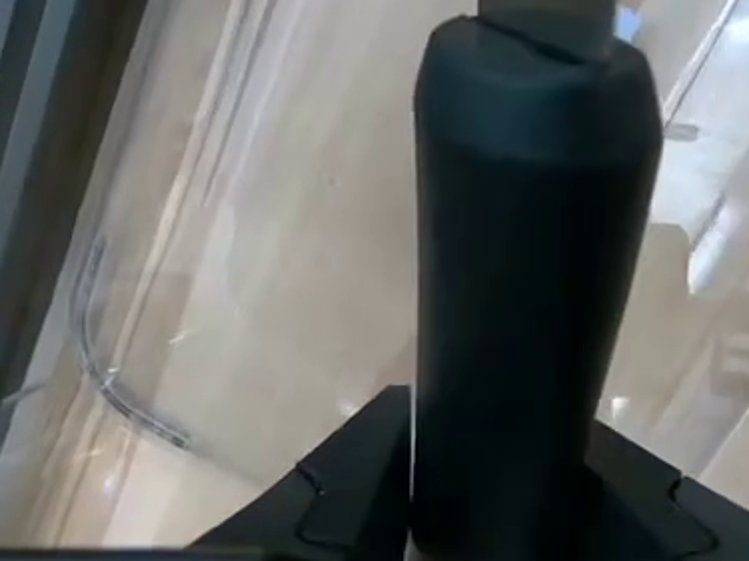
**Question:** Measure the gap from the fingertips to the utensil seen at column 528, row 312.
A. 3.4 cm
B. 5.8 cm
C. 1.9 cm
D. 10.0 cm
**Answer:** B

